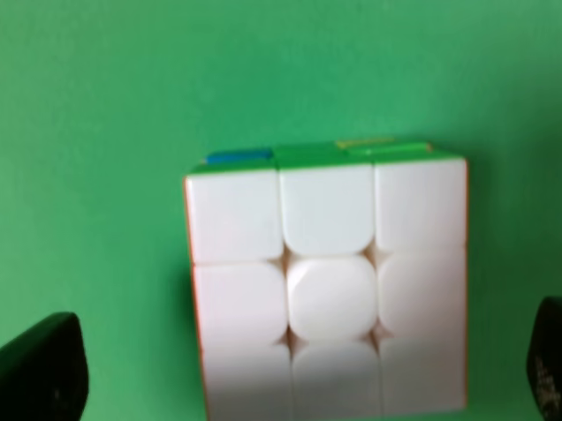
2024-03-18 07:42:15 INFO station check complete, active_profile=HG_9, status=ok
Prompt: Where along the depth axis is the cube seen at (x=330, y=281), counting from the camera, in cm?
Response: 12.1

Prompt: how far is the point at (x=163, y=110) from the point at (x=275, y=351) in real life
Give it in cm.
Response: 8.3

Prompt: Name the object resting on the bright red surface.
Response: The surface is green; a puzzle cube rests there.

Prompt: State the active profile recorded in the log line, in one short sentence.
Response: The active profile is HG_9.

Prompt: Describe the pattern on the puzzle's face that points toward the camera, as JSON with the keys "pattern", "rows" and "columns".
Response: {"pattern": "grid of squares", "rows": 3, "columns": 3}

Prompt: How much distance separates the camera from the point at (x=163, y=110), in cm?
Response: 16.4

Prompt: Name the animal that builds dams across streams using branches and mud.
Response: The beaver.

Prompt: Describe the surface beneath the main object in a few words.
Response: A plain green surface.

